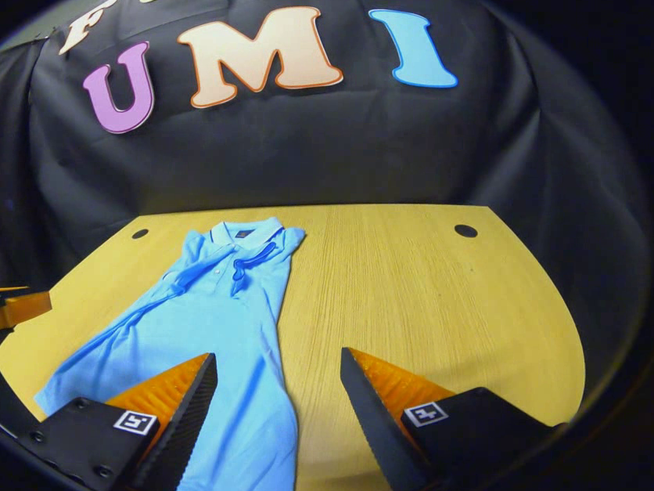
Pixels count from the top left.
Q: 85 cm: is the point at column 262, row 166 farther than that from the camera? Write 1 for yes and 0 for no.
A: 0
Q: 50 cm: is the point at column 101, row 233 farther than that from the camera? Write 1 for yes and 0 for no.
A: 1
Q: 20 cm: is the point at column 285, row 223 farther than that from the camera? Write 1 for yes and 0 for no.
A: 1
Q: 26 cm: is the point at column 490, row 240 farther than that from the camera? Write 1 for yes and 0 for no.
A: 1
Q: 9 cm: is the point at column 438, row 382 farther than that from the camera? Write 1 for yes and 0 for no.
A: 1
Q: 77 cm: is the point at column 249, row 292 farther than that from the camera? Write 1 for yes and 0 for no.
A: 0
